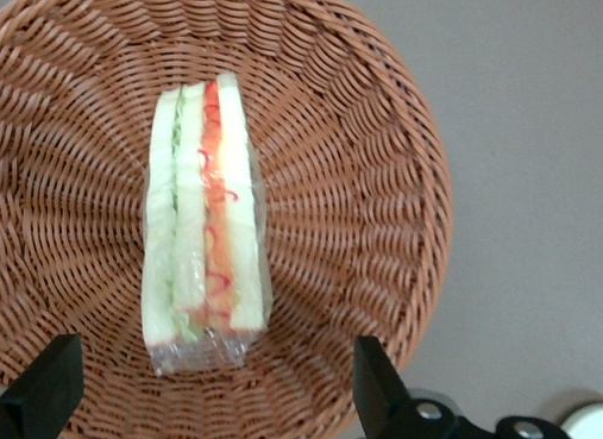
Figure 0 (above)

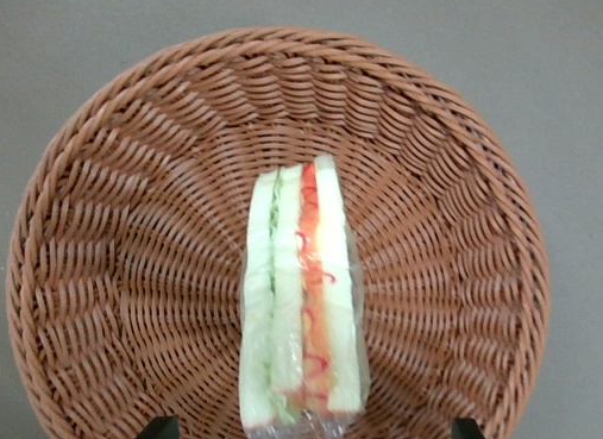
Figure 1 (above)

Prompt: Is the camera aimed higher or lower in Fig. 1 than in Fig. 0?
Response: Higher.

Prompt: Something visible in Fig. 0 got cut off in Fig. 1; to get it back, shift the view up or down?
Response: Down.

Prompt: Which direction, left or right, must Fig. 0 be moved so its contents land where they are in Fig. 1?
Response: Right.

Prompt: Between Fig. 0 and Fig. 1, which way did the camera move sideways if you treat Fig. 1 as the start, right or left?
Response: Right.

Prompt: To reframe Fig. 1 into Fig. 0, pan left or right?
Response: Right.

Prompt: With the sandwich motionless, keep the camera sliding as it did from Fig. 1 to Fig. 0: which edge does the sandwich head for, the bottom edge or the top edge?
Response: The top edge.

